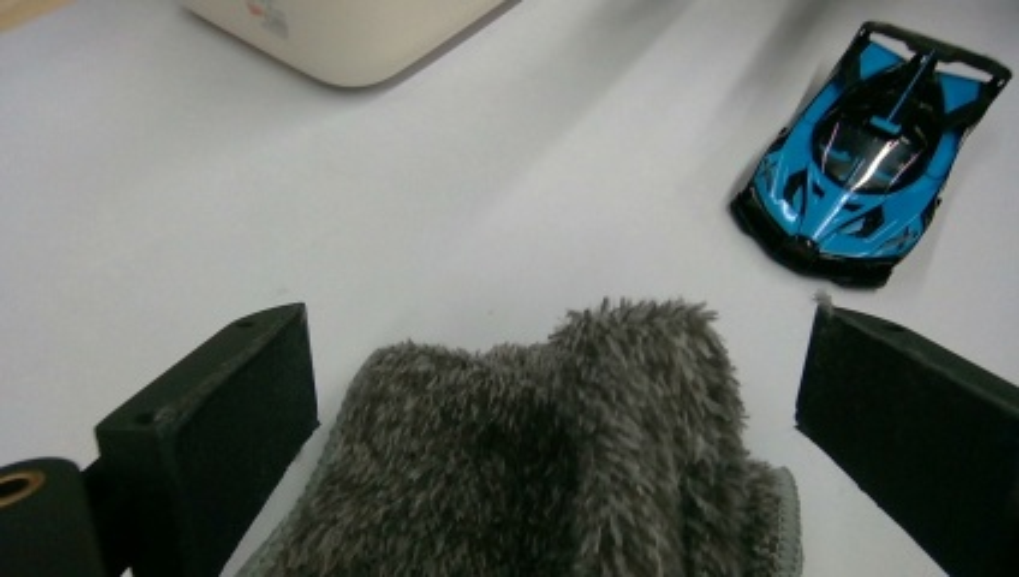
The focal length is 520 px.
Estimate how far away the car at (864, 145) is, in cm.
21.4
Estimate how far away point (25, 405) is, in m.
0.176
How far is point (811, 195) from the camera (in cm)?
21.0
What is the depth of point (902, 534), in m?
0.159
